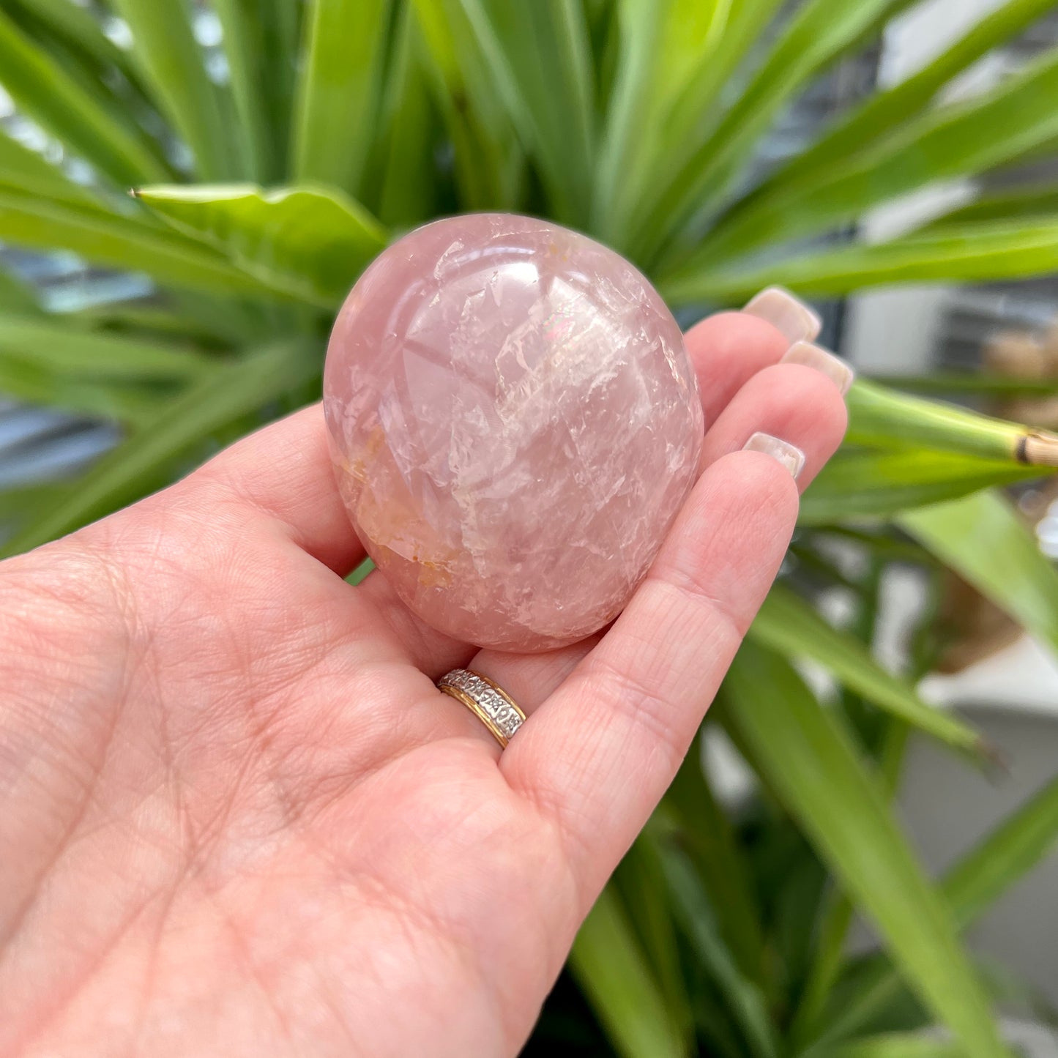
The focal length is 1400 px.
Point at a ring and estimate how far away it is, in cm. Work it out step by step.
Pixel: (485, 701)
Edges: (447, 673), (516, 729)
Size in the image = √((516 - 447)² + (729 - 673)²) = 89 px
True size ≈ 1.3 cm
Depth = focal length × true size / size in the image = 1400 × 1.3 / 89 = 20.4 cm
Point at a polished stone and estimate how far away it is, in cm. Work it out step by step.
Pixel: (511, 427)
Edges: (476, 217), (546, 649)
Size in the image = √((546 - 476)² + (649 - 217)²) = 438 px
True size ≈ 6.1 cm
Depth = focal length × true size / size in the image = 1400 × 6.1 / 438 = 19.5 cm
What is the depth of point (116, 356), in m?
0.256
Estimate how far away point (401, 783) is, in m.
0.189
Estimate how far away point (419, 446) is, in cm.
19.4
